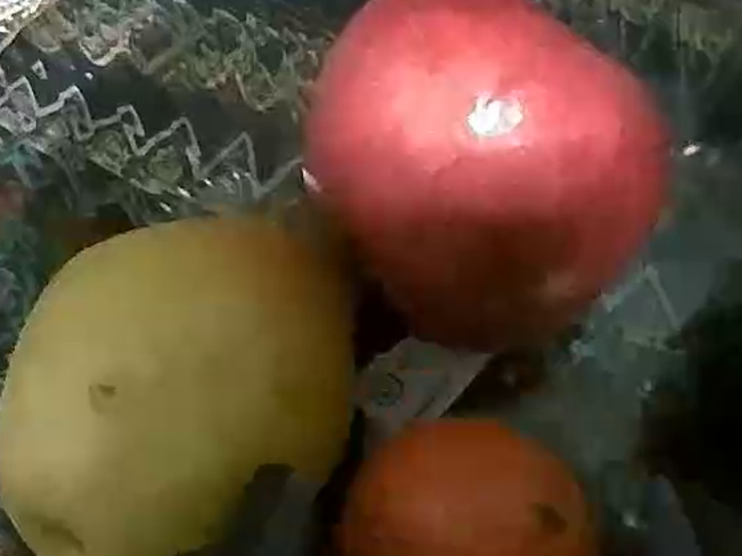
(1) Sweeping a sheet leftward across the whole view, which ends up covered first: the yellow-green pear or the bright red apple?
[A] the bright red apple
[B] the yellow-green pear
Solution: A
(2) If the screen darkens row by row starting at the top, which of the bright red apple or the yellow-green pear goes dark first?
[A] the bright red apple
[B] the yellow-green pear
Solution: A
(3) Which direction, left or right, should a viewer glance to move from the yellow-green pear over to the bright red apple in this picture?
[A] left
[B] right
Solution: B
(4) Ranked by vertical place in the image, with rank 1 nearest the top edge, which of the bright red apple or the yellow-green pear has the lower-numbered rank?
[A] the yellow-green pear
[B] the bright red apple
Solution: B
